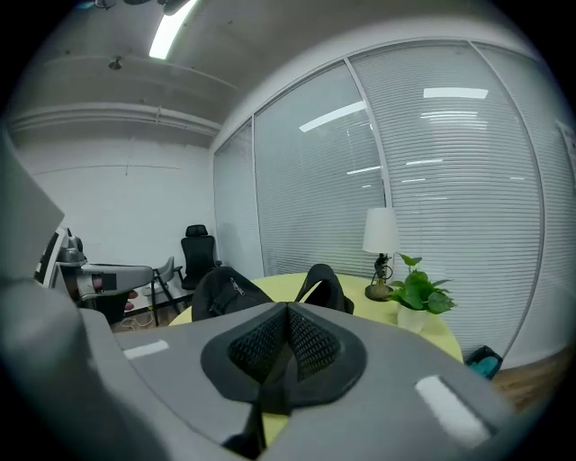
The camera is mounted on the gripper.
dist the table at (360, 293) to the backpack at (220, 293): 59.8 centimetres
estimated depth of the backpack at (220, 293): 27.8 centimetres
camera depth of point (391, 295): 32.1 centimetres
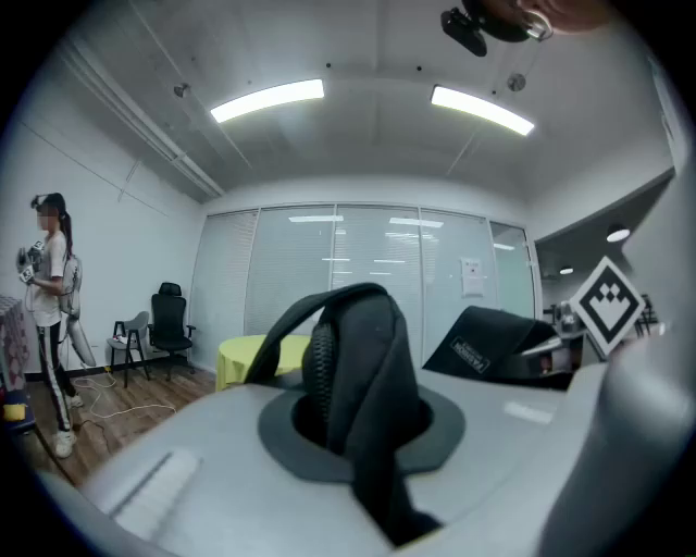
dist point (434, 251) to point (256, 220): 247.1 centimetres
estimated depth of point (426, 354): 172.3 centimetres
camera depth of point (434, 251): 193.9 centimetres
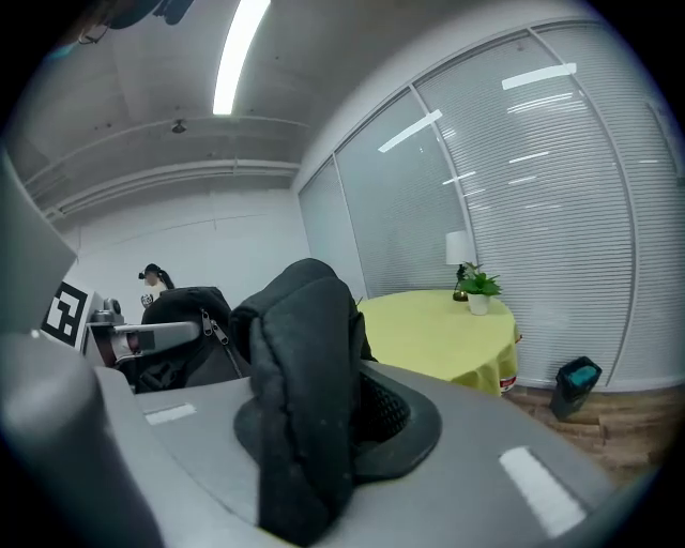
dist point (386, 226) to the table at (440, 331): 106.2 centimetres
estimated depth of the table at (440, 331): 57.1 centimetres
camera depth of point (382, 169): 127.8 centimetres
